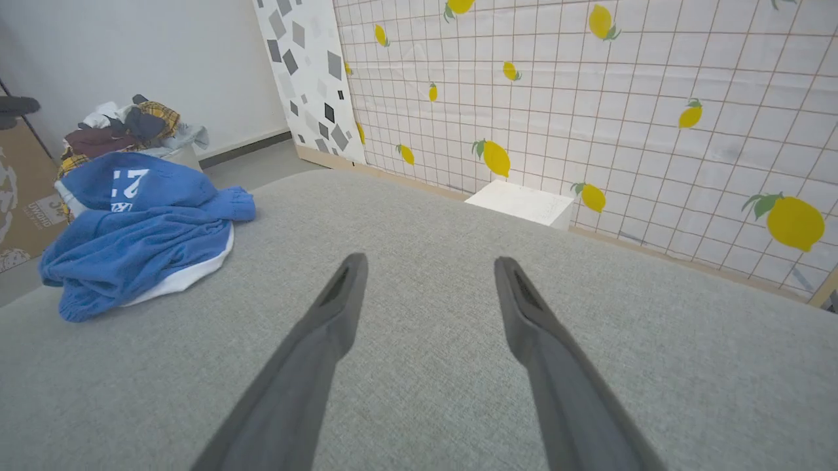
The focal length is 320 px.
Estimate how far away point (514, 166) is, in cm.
83.4
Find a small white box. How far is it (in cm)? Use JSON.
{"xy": [524, 199], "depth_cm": 78.9}
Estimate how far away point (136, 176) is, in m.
0.31
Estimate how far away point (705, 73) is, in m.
0.51
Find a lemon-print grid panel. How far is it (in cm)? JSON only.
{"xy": [590, 110], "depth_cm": 65.4}
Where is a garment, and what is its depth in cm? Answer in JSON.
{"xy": [138, 229], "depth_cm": 26.3}
